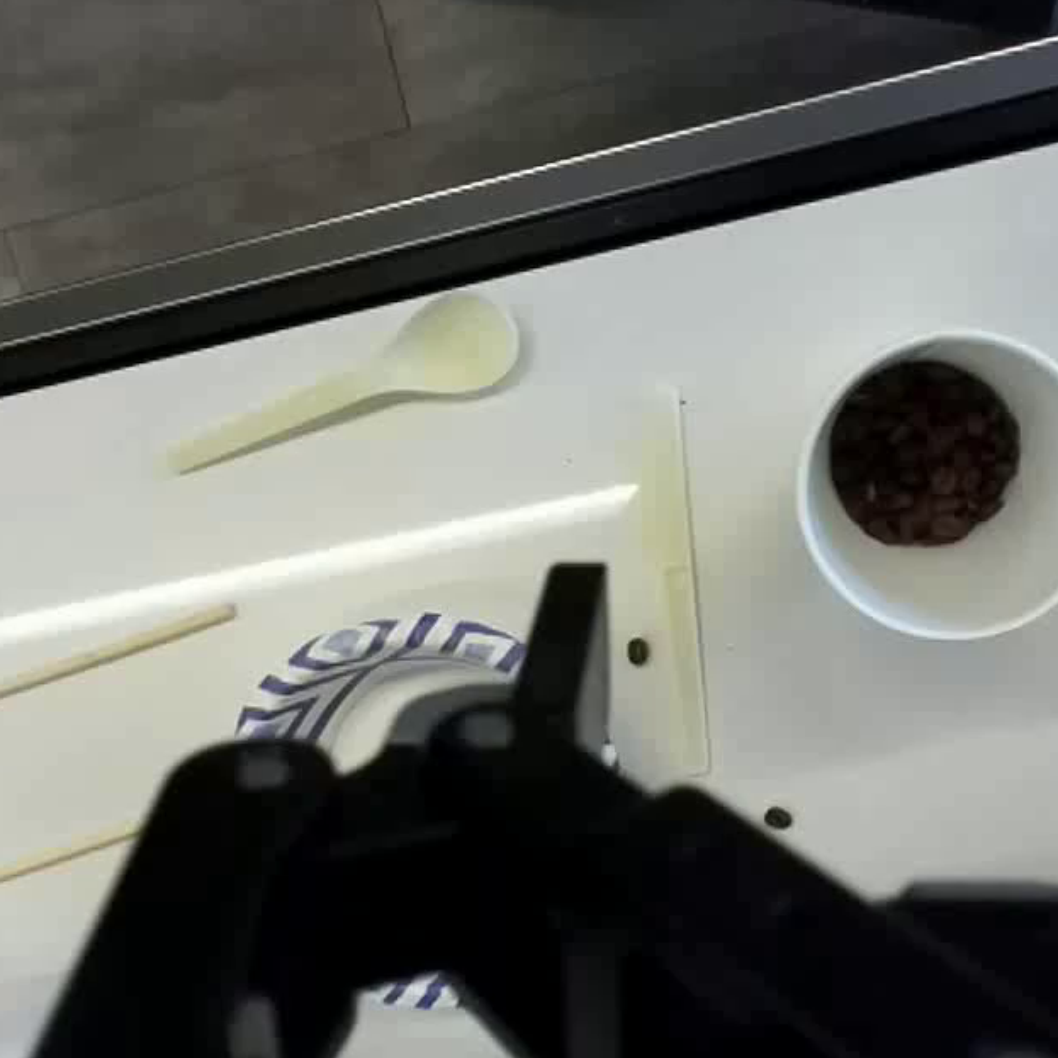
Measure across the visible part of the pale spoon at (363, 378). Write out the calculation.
True span ≈ 13.9 cm
Endpoints: (185, 438), (518, 327)
Span in the image = sqrt((518 - 185)^2 + (438 - 327)^2) = 351 px
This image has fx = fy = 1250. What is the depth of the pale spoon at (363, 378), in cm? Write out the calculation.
Depth = focal length * true span / span in the image = 1250 * 13.9 / 351 = 49.5 cm
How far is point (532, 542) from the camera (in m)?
0.477
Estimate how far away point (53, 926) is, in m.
0.515
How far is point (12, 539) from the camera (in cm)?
49.5
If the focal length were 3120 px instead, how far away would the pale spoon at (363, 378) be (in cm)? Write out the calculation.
Depth = focal length * true span / span in the image = 3120 * 13.9 / 351 = 123.6 cm
